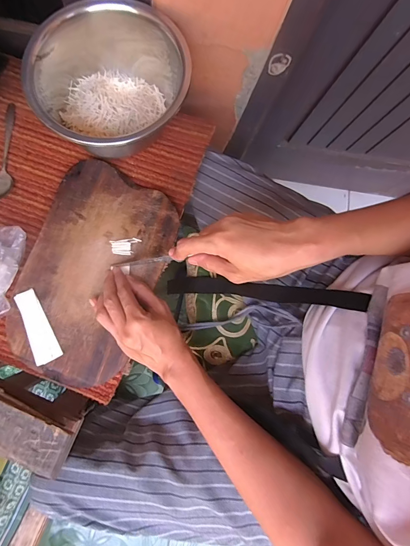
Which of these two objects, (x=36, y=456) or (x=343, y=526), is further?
(x=36, y=456)

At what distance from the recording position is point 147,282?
44.2cm

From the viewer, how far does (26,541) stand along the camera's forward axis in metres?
0.595

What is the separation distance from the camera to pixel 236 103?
1.917 feet

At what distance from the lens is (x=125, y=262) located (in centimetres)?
43.9

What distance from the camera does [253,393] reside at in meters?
0.438

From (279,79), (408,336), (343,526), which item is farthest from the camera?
(279,79)

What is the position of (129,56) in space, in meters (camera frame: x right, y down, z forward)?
(-0.129, -0.363, 0.491)

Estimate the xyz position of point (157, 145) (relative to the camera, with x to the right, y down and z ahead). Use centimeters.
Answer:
(-7.9, -20.6, 48.9)

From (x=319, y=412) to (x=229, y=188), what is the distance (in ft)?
1.031

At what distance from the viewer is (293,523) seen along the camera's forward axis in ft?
1.072

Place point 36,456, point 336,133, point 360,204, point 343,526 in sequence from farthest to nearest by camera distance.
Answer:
point 360,204 > point 336,133 > point 36,456 > point 343,526

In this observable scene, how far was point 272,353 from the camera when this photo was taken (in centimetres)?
43.2

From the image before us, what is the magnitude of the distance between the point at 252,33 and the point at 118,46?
21.0 centimetres

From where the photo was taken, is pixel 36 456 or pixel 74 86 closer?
pixel 36 456

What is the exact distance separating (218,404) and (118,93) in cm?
45.1

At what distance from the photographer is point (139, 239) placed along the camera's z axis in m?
0.447

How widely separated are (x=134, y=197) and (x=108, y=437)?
0.343 meters

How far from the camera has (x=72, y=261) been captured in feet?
1.407

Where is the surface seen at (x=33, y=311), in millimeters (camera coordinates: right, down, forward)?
(-235, 51, 412)

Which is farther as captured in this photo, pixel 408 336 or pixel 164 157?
pixel 164 157

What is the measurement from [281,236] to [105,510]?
392mm

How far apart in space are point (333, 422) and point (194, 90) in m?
0.540
